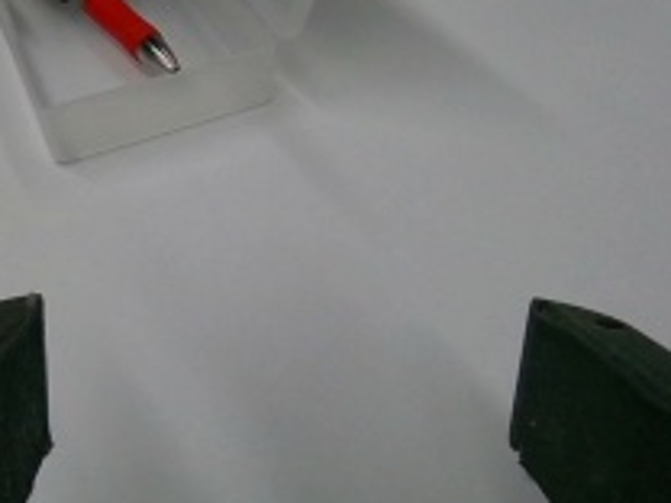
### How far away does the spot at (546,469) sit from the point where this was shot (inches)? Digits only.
4.0

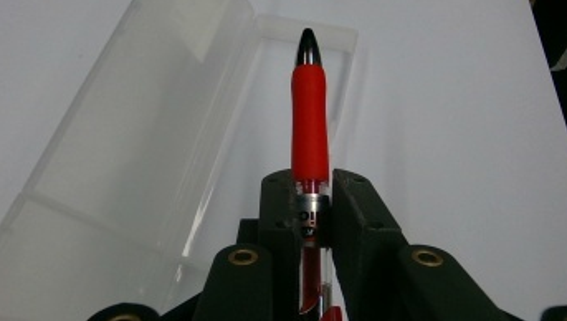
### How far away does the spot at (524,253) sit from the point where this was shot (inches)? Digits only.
7.7

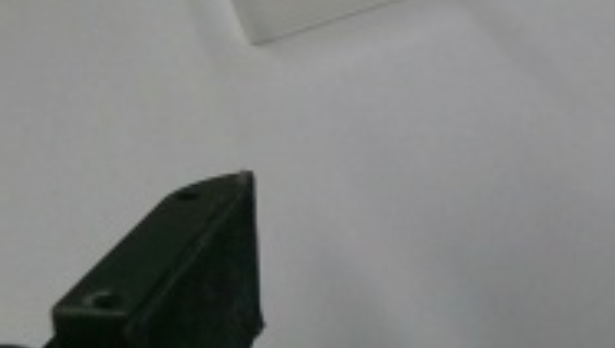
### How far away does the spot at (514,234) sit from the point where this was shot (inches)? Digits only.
5.9

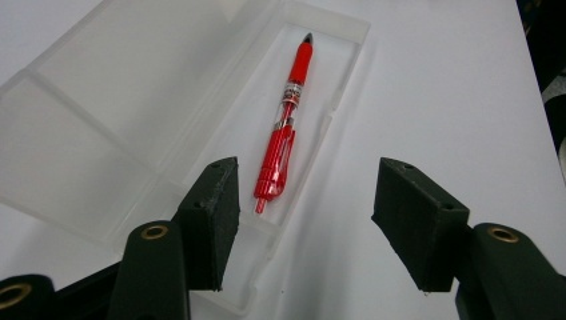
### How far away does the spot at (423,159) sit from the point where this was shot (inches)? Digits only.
7.3

